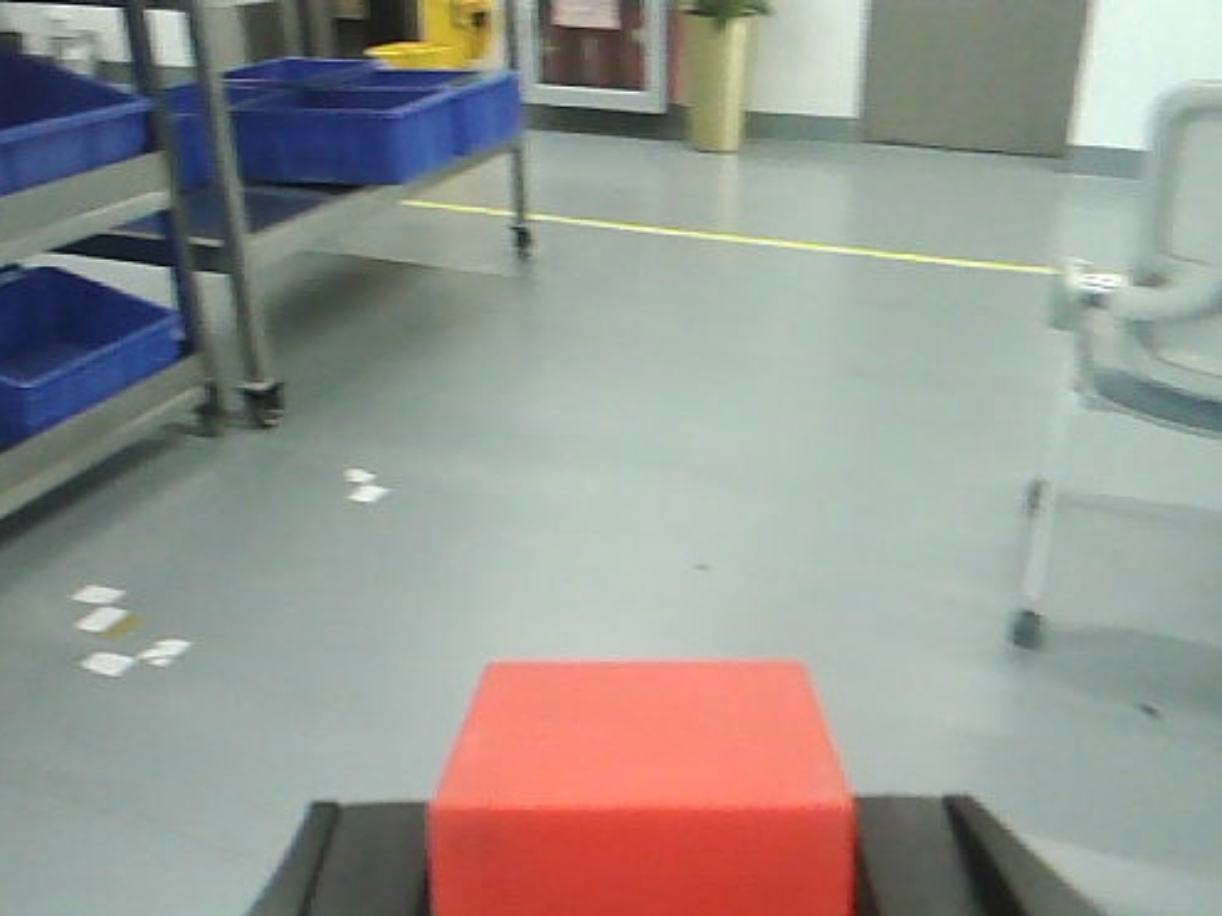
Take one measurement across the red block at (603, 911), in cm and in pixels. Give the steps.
Actual span ~ 3.2 cm
Opposite edges: (435, 911), (850, 911)
Span in the image = 850 - 435 = 415 px
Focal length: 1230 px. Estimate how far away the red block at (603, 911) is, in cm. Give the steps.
Depth = focal length * actual span / span in the image = 1230 * 3.2 / 415 = 9.5 cm
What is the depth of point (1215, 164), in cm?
150.0
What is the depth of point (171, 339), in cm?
246.9
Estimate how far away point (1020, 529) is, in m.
2.157
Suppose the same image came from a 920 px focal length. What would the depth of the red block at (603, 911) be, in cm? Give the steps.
Depth = focal length * actual span / span in the image = 920 * 3.2 / 415 = 7.1 cm
